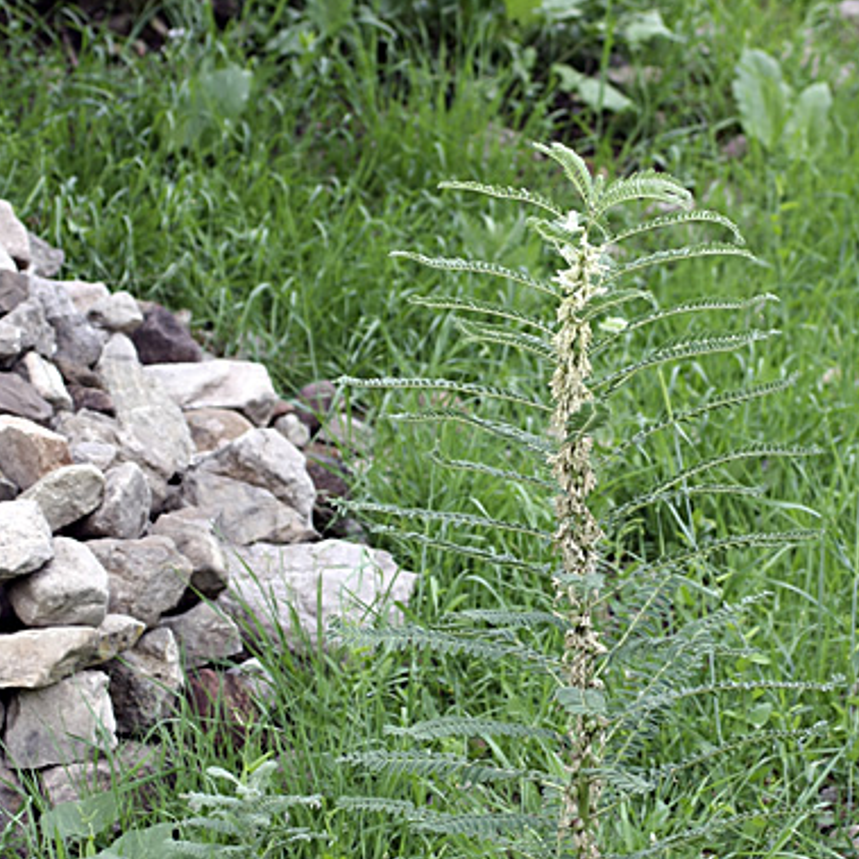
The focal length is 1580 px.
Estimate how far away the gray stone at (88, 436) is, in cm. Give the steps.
Edge pixels: (57, 430), (117, 430)
Actual span ≈ 10.5 cm
Span in pixels = 117 - 57 = 60 px
Distance from the camera = focal length * actual span / span in pixels = 1580 * 10.5 / 60 = 276.5 cm
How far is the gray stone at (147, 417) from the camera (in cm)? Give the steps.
Edge pixels: (105, 342), (180, 474)
Actual span ≈ 28.0 cm
Span in pixels = sqrt((180 - 105)^2 + (474 - 342)^2) = 152 px
Distance from the camera = focal length * actual span / span in pixels = 1580 * 28.0 / 152 = 291.1 cm
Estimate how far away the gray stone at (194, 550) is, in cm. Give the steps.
Edge pixels: (169, 513), (223, 590)
Actual span ≈ 16.0 cm
Span in pixels = sqrt((223 - 169)^2 + (590 - 513)^2) = 94 px
Distance from the camera = focal length * actual span / span in pixels = 1580 * 16.0 / 94 = 268.9 cm
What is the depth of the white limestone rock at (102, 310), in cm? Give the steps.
Edge pixels: (61, 287), (143, 317)
Actual span ≈ 17.2 cm
Span in pixels = sqrt((143 - 61)^2 + (317 - 287)^2) = 87 px
Distance from the camera = focal length * actual span / span in pixels = 1580 * 17.2 / 87 = 312.4 cm
